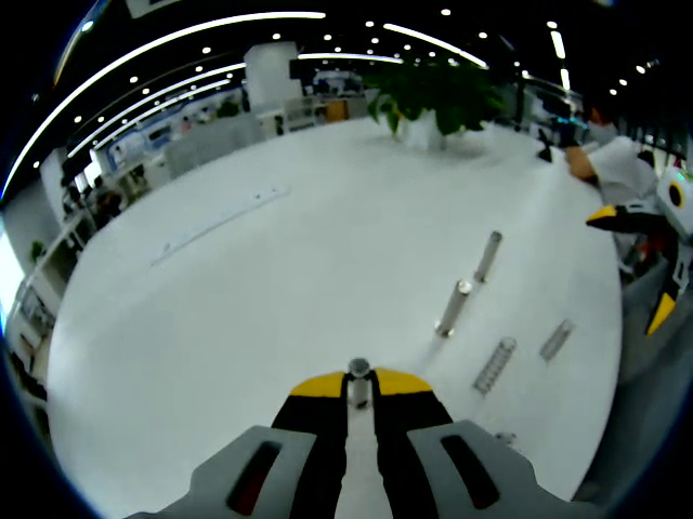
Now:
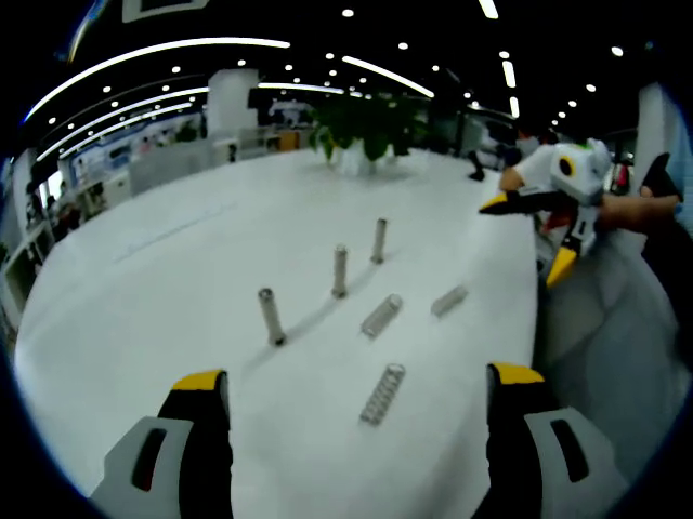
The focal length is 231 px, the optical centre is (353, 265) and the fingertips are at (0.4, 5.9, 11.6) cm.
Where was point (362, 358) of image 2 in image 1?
[478, 418]
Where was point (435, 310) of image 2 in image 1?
[544, 353]
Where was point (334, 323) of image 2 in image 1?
[440, 373]
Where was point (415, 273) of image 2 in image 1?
[520, 295]
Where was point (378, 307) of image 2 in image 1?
[492, 354]
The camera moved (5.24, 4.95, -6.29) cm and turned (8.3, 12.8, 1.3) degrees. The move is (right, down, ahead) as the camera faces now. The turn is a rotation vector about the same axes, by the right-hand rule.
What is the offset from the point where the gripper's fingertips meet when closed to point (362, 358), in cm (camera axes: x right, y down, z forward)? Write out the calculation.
Match in image 1: (478, 418)
Lens distortion: too large to triangulate
Estimated depth ≈ 18.2 cm
Right of the camera ≈ 0.7 cm
Down from the camera ≈ 7.8 cm
From the fingertips = (right, down, depth) − fingertips = (0.7, 7.8, 18.2) − (0.4, 5.9, 11.6) = (0.3, 1.9, 6.6) cm
Between the fingers? no
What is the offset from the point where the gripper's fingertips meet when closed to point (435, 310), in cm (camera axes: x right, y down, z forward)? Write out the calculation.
Match in image 1: (544, 353)
Lens distortion: too large to triangulate
Estimated depth ≈ 22.3 cm
Right of the camera ≈ 8.4 cm
Down from the camera ≈ 4.7 cm
From the fingertips = (right, down, depth) − fingertips = (8.4, 4.7, 22.3) − (0.4, 5.9, 11.6) = (8.0, -1.2, 10.7) cm
Between the fingers? no
